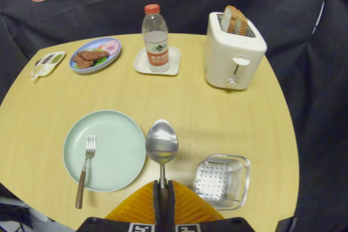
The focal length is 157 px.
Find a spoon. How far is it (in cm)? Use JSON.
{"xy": [162, 143], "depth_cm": 15.8}
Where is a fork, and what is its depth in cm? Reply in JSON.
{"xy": [85, 168], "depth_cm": 28.1}
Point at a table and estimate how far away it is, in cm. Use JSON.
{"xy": [192, 105], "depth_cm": 38.8}
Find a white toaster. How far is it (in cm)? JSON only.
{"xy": [233, 57], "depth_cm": 29.7}
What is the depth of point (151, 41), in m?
0.336
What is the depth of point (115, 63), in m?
0.480
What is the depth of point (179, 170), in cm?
30.7
